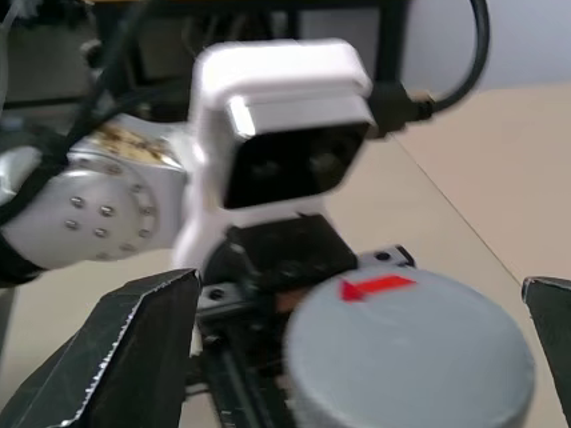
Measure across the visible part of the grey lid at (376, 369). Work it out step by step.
True size ≈ 4.5 cm
Endpoints: (286, 363), (533, 382)
Size in pixels = √((533 - 286)² + (382 - 363)²) = 248 px
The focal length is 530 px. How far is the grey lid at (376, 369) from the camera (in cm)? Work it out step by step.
Distance = focal length × true size / size in pixels = 530 × 4.5 / 248 = 9.6 cm
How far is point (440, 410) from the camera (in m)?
0.089
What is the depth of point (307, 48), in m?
0.147
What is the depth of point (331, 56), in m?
0.148
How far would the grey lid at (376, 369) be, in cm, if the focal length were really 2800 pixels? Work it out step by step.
Distance = focal length × true size / size in pixels = 2800 × 4.5 / 248 = 50.8 cm
